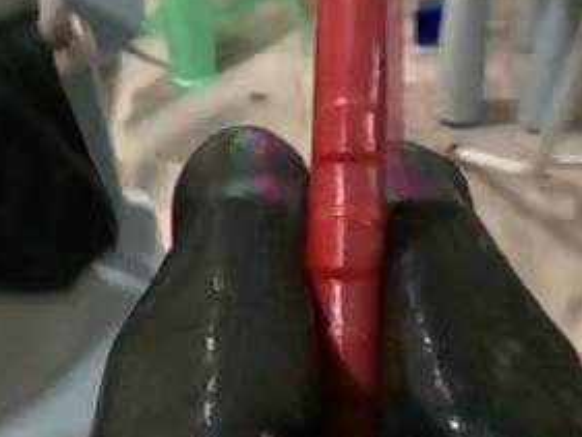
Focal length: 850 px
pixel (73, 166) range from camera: 544 mm
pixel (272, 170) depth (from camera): 84 mm
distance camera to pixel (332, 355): 71 mm
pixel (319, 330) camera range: 71 mm
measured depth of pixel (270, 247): 72 mm
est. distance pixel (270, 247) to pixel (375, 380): 14 mm
